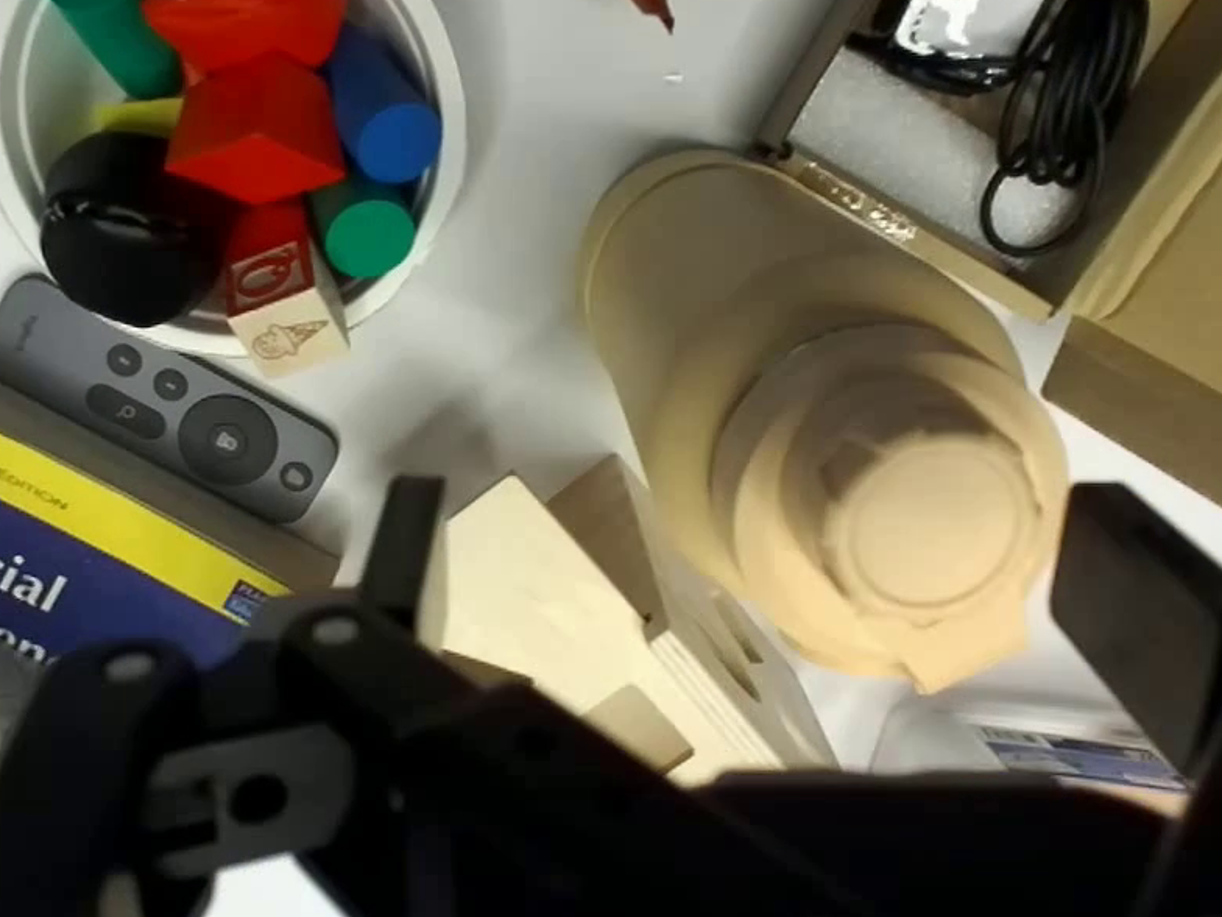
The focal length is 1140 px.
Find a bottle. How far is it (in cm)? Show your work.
Position in the image: (820, 278)
Edge pixels: (693, 566), (938, 270)
Size in pixels = √((938 − 693)² + (566 − 270)²) = 384 px
Real size ≈ 8.8 cm
Depth = focal length × real size / size in pixels = 1140 × 8.8 / 384 = 26.1 cm
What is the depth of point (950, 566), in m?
0.206
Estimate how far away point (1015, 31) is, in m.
0.398
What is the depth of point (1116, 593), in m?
0.143
